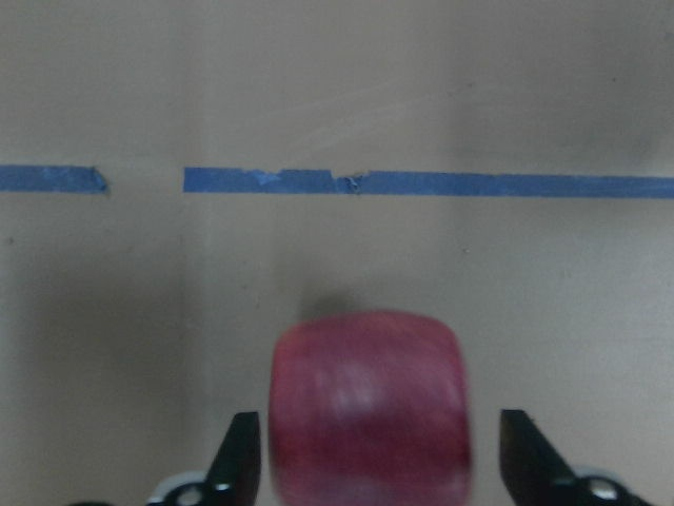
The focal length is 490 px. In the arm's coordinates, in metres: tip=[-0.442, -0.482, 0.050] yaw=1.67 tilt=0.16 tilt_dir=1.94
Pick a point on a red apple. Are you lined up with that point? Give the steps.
Red apple: at (369, 411)
Where the gripper would land: (377, 430)
Error right in the image: about -0.005 m
Error up in the image: about 0.012 m
Image right, in the arm's axes = (cos(yaw), sin(yaw)) = (cos(1.67), sin(1.67)) = (-0.099, 0.995)
Image up, in the arm's axes = (-sin(yaw), cos(yaw)) = (-0.995, -0.099)
Move = error right * image right + error up * image up = -0.005 * (-0.099, 0.995) + 0.012 * (-0.995, -0.099) = (-0.011, -0.006) m
Goal = tip + move = (-0.442, -0.482) + (-0.011, -0.006) = (-0.453, -0.488) m
Distance to move = sqrt((-0.011)^2 + (-0.006)^2) = 0.013 m
Lined up (within 0.02 m)? 0.013 < 0.02, so yes
